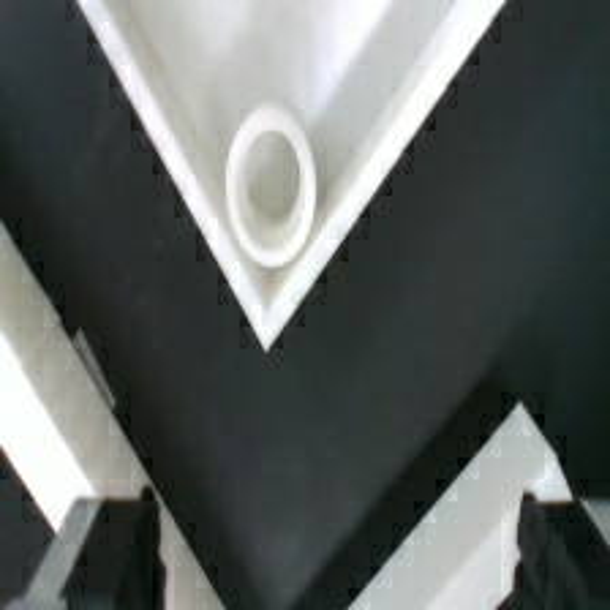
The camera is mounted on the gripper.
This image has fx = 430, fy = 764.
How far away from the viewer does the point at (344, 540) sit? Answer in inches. 8.5 inches, roughly.
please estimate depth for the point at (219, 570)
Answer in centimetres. Close to 21.6 centimetres.
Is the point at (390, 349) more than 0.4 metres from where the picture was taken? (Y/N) N
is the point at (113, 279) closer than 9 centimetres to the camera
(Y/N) N
